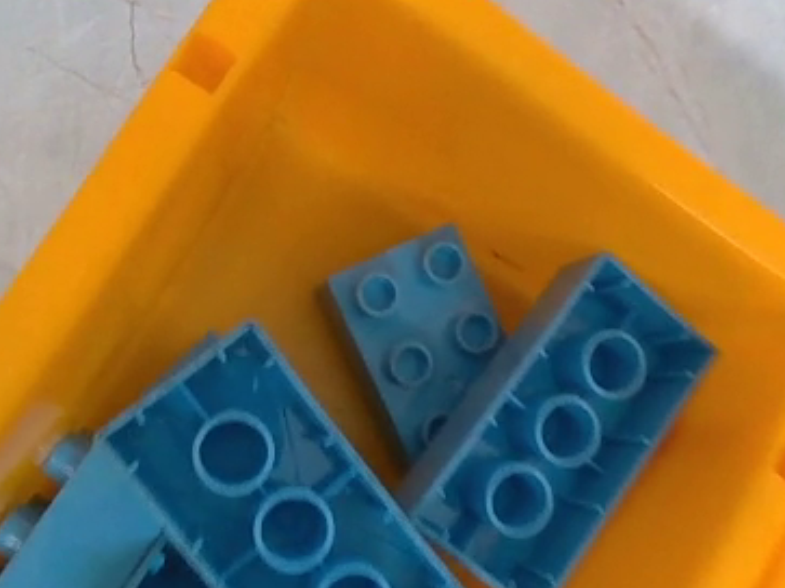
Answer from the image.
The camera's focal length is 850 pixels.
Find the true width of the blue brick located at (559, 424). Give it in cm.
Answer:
about 3.3 cm
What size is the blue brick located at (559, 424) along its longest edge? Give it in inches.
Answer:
about 2.4 in
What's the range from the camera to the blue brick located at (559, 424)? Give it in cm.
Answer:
about 16.2 cm
